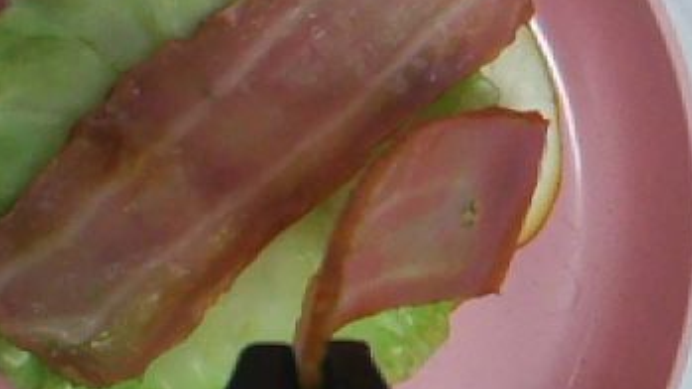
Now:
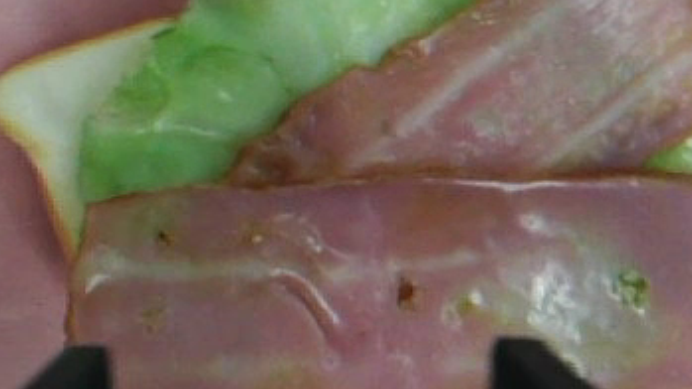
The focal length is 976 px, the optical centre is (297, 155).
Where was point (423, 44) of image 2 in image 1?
[228, 13]
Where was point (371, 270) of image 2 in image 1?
[206, 220]
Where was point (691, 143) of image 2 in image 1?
[483, 71]
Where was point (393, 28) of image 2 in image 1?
[202, 2]
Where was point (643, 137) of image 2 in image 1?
[440, 71]
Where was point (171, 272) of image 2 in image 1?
[19, 244]
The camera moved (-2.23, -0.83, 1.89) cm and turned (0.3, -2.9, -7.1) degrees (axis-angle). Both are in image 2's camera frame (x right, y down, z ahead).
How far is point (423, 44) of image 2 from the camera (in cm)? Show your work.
Match in image 1: (228, 13)
Lens distortion: small
Without the rotation = (228, 13) rotated by (-0.3, 2.9, 7.1) degrees = (295, 14)
Parallax in x = 295 - 423 = -128 px
Pixels from centre = 295 - 297 = -2 px
Depth = (focal length · move right - pixels from centre · move ahead) / parallax = (976 · (-2.23) - (-2) · 1.89) / (-128) = (-2176.48 - (-3.78)) / (-128) = -2172.7 / (-128) = 17.0 cm
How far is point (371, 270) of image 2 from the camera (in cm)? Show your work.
Match in image 1: (206, 220)
Lens distortion: small
Without the rotation = (206, 220) rotated by (-0.3, 2.9, 7.1) degrees = (248, 216)
Parallax in x = 248 - 371 = -123 px
Pixels from centre = 248 - 297 = -49 px
Depth = (focal length · move right - pixels from centre · move ahead) / parallax = (976 · (-2.23) - (-49) · 1.89) / (-123) = (-2176.48 - (-92.61)) / (-123) = -2083.87 / (-123) = 16.9 cm
